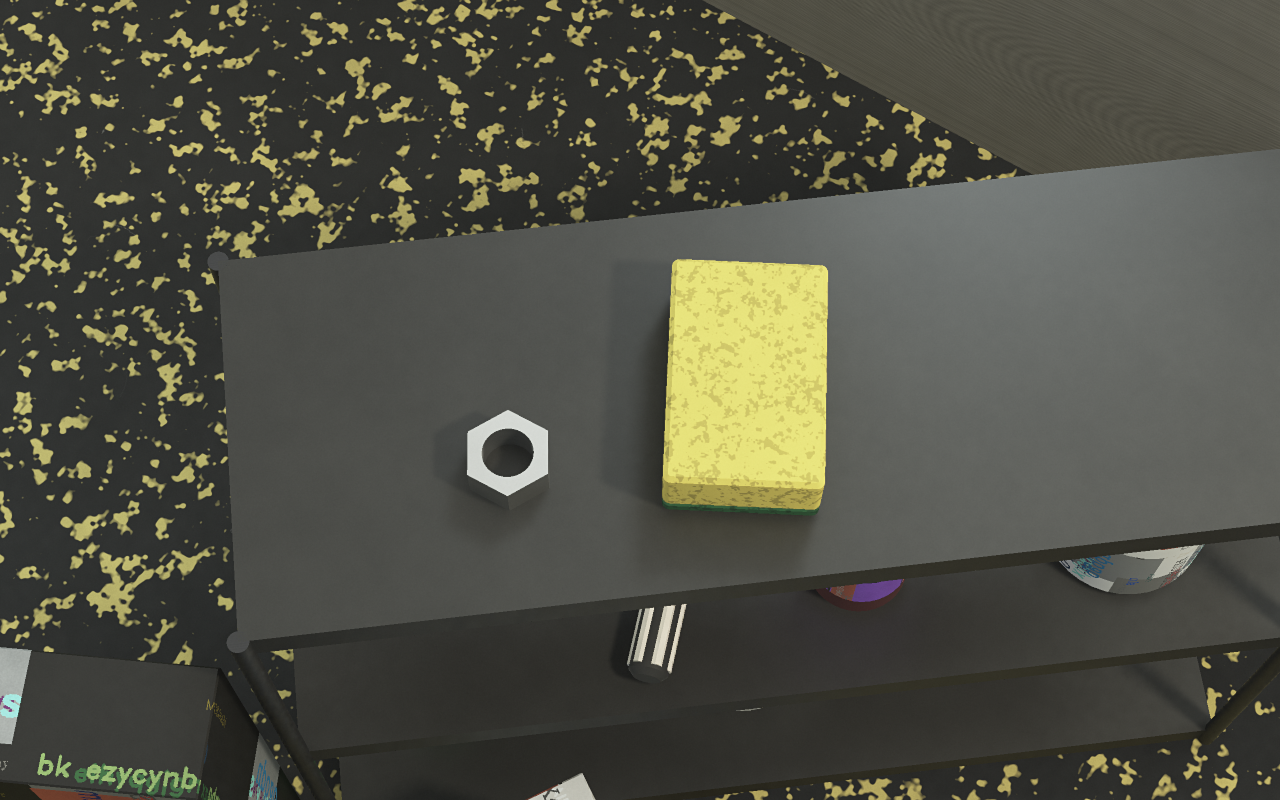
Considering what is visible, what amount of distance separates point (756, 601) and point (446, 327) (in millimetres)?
232

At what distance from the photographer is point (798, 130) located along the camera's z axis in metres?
1.39

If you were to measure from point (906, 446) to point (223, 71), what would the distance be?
2.169ft

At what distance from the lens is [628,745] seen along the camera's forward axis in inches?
47.89

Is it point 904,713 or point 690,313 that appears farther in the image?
point 904,713

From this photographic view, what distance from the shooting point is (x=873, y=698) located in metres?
1.23

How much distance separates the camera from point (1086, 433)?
90.8 cm

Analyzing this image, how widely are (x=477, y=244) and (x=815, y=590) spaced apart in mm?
253

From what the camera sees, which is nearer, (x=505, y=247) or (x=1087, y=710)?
(x=505, y=247)

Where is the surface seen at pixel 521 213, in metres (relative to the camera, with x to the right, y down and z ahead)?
(-0.073, -0.115, 1.364)

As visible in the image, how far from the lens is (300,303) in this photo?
93.0 centimetres

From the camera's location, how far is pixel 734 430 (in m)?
0.87

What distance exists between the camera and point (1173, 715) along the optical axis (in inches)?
48.20

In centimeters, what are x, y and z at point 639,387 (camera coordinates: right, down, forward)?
(0.0, -0.5, 91.5)

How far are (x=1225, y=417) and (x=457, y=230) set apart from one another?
58.1 cm

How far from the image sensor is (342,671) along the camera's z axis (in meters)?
1.05

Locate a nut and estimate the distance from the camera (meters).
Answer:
(499, 436), 0.895 meters
